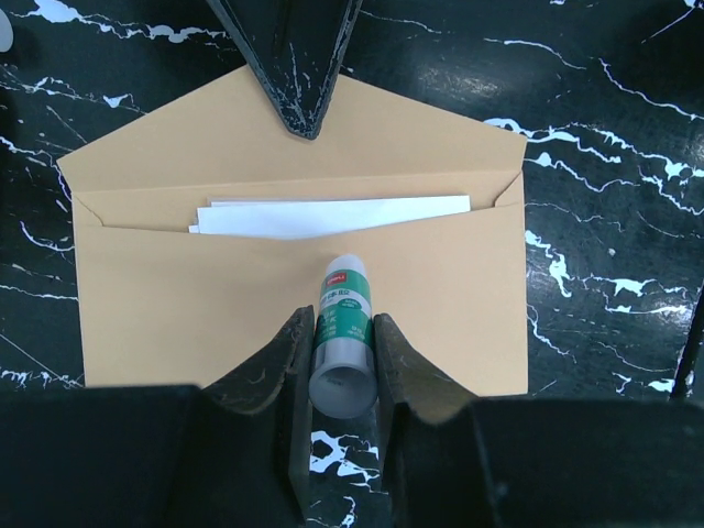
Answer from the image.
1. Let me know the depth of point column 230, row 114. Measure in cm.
20.8 cm
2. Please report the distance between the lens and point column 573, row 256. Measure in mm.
221 mm
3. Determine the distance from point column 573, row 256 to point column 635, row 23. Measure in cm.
12.4 cm
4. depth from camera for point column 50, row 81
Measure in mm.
206 mm
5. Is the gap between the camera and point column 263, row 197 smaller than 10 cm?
no
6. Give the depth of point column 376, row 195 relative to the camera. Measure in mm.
215 mm
